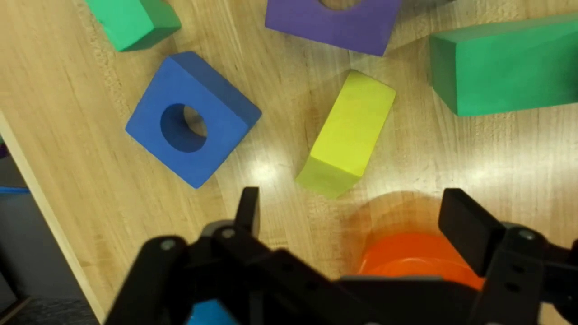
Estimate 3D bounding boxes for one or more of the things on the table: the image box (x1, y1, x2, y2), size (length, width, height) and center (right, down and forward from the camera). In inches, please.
yellow block: [296, 70, 396, 198], [3.8, 1.5, 2.1], [1.5, -0.5, 9.5] in
blue block with hole: [126, 52, 261, 188], [3.0, 3.0, 1.5], [-2.9, -1.4, 10.5] in

